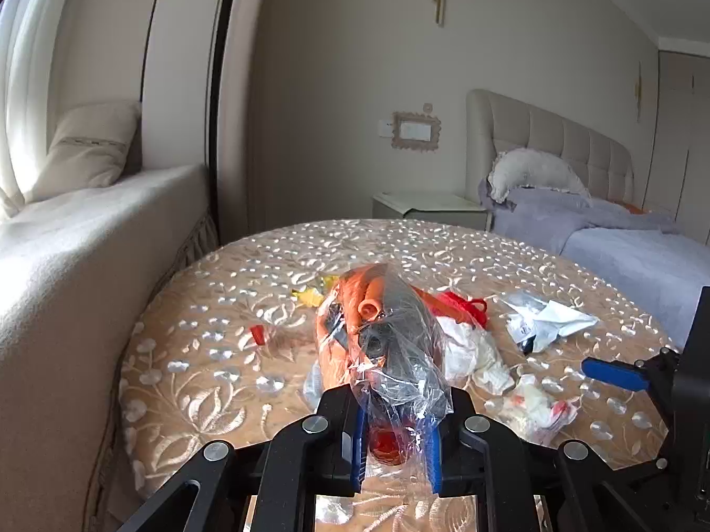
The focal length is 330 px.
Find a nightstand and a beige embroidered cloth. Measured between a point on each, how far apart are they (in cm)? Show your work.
Nightstand: pixel (432, 206), depth ≈ 141.8 cm
Beige embroidered cloth: pixel (196, 381), depth ≈ 24.4 cm
Difference in the image plane ≈ 57.3 cm
Depth difference = 141.8 - 24.4 = 117.4 cm
Distance = √(difference in the image plane² + depth difference²) = √(57.3² + 117.4²) = 130.6 cm
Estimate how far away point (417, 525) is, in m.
0.160
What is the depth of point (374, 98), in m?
1.378
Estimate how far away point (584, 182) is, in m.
1.977
